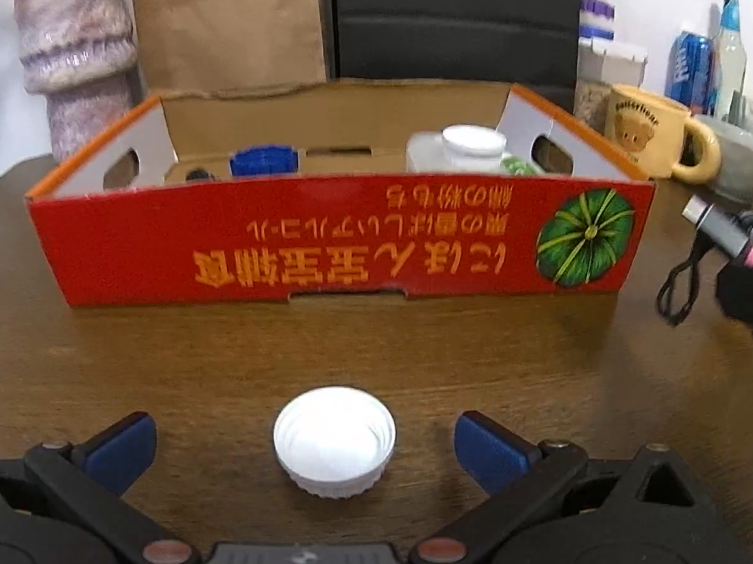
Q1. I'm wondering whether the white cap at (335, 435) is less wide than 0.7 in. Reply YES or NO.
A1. NO

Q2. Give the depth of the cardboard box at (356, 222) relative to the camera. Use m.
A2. Somewhere near 0.210 m.

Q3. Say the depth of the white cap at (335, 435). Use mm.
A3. The depth is 155 mm.

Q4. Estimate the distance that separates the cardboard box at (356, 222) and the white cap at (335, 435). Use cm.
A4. About 9.9 cm apart.

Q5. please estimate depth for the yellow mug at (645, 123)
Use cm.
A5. Estimated at 35.3 cm.

